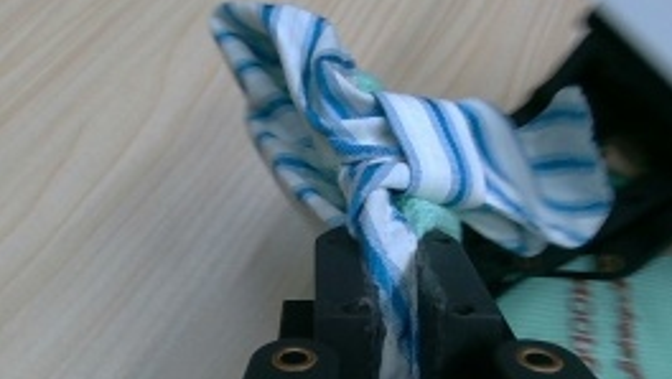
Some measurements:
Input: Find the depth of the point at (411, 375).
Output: About 8.6 cm.
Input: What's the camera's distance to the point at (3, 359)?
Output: About 17.6 cm.
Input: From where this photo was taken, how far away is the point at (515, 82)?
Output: About 27.6 cm.
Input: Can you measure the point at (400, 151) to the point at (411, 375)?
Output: About 4.3 cm.
